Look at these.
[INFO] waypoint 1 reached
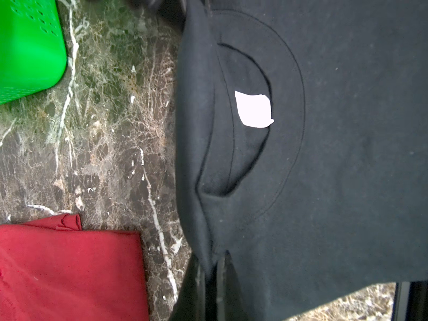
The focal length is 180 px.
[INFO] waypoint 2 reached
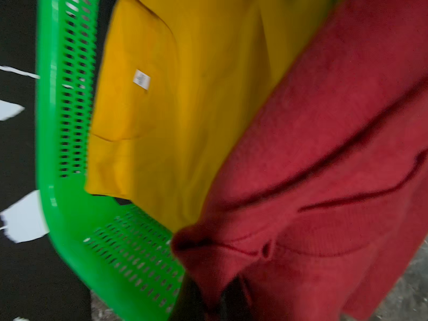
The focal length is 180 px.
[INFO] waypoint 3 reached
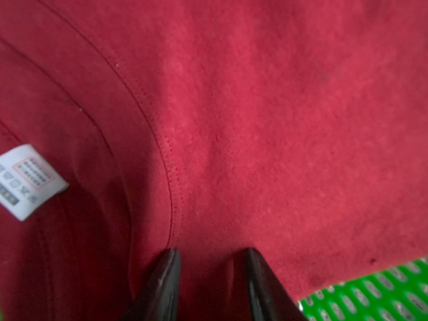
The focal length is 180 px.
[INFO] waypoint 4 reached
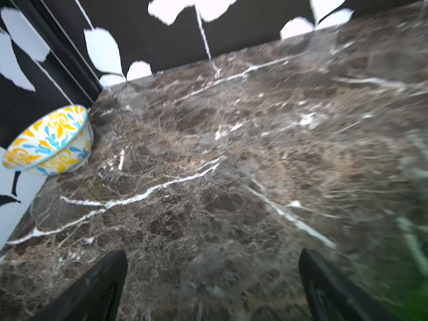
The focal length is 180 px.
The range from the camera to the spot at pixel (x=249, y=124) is 10 inches.
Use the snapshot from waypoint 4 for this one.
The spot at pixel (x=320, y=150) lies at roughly 8 inches from the camera.
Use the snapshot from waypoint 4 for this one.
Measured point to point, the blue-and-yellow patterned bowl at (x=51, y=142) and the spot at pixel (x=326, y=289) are 16 inches apart.
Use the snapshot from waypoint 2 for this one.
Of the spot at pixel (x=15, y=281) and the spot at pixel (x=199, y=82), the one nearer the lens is the spot at pixel (x=199, y=82).
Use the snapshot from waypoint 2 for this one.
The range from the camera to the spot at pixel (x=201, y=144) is 6 inches.
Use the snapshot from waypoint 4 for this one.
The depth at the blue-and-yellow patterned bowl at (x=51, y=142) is 12 inches.
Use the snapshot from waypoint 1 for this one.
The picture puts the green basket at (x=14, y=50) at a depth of 6 inches.
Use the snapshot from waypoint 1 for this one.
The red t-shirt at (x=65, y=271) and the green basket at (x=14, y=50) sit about 9 inches from each other.
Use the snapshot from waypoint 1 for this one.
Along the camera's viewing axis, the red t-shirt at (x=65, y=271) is 9 inches out.
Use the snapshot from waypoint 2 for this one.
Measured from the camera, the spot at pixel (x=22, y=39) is 10 inches away.
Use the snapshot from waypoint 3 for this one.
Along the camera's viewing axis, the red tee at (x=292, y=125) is 3 inches out.
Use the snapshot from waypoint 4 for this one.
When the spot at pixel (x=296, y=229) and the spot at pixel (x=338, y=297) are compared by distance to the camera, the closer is the spot at pixel (x=338, y=297).
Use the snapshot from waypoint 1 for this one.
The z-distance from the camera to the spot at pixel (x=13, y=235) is 9 inches.
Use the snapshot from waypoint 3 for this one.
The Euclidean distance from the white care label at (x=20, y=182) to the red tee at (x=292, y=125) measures 5 inches.
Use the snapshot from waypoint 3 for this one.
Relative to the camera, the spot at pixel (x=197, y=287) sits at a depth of 4 inches.
